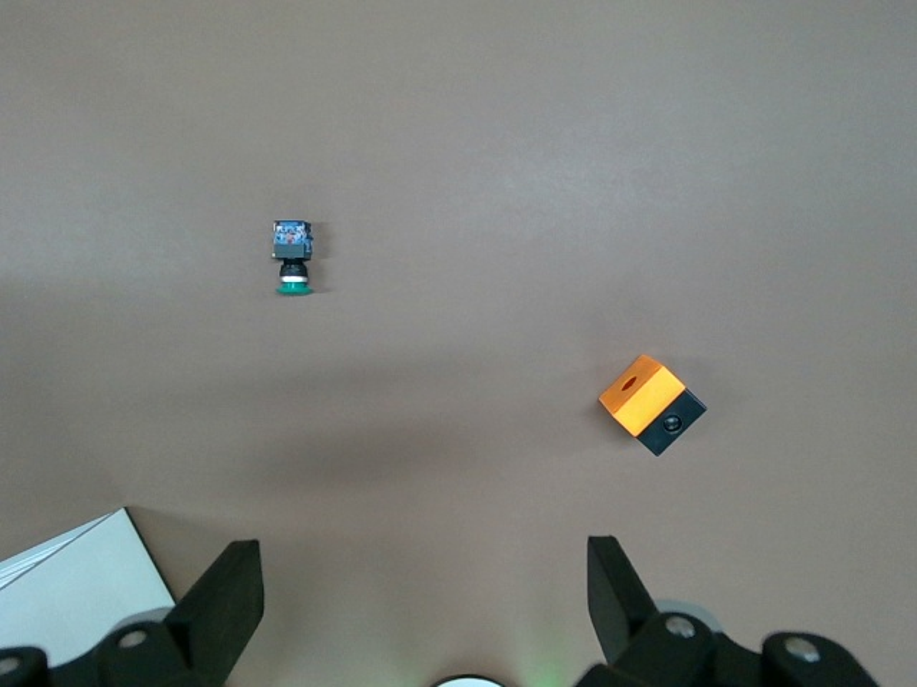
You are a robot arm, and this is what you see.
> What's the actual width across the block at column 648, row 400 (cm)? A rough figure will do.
9
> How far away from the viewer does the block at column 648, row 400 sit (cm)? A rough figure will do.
56
